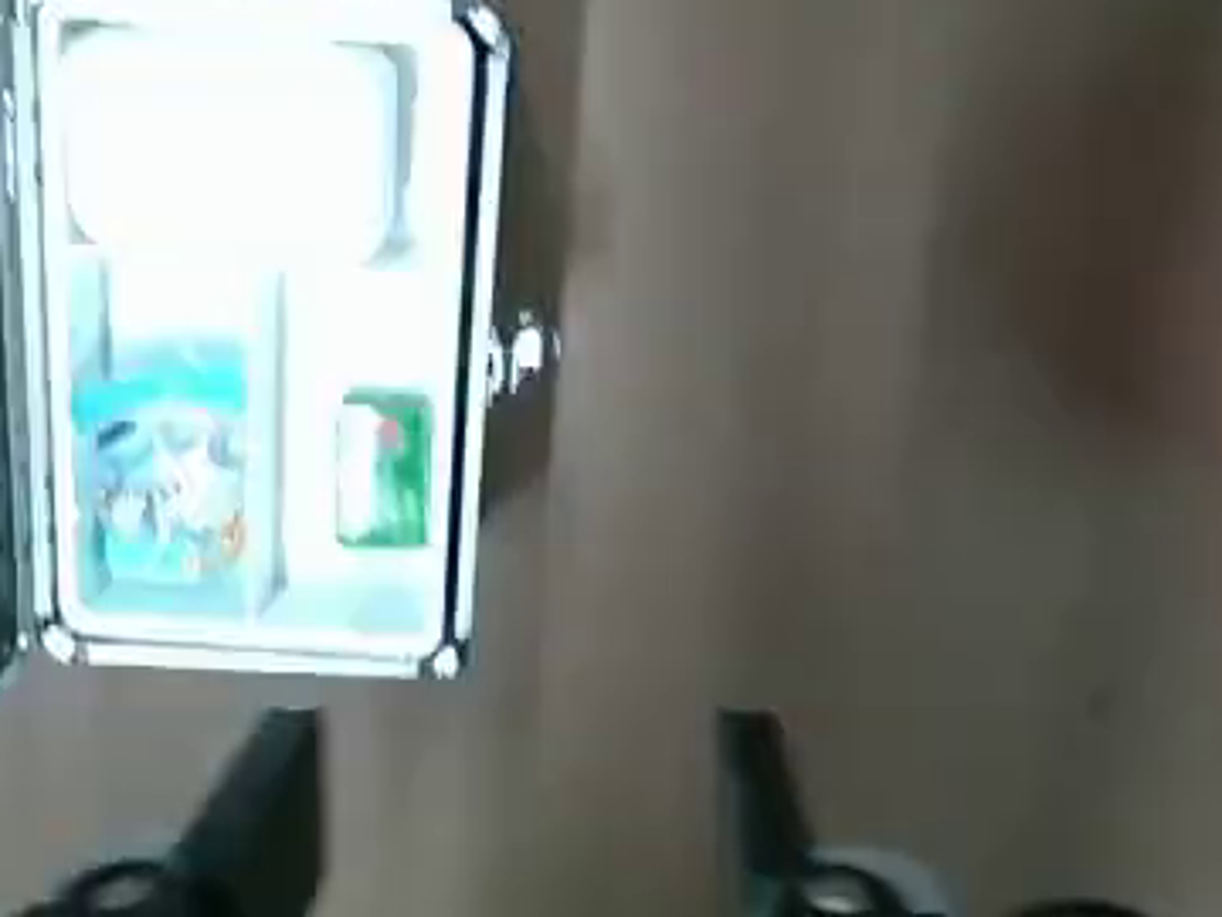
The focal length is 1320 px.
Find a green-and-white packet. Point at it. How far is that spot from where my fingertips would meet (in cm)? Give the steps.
Where the fingertips would meet: at (523, 772), depth ≈ 15.6 cm
Green-and-white packet: at (385, 470), depth ≈ 49.2 cm
Ahead = object depth - fingertip depth = 49.2 - 15.6 = 33.6 cm
Right of the fingertips ≈ -6.9 cm
Down from the fingertips ≈ -0.4 cm
Total distance = √(ahead² + right² + down²) = √(33.6² + (-6.9)² + (-0.4)²) = 34.3 cm
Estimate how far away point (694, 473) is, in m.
0.61
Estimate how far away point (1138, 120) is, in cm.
57.8
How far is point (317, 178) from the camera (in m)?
0.45
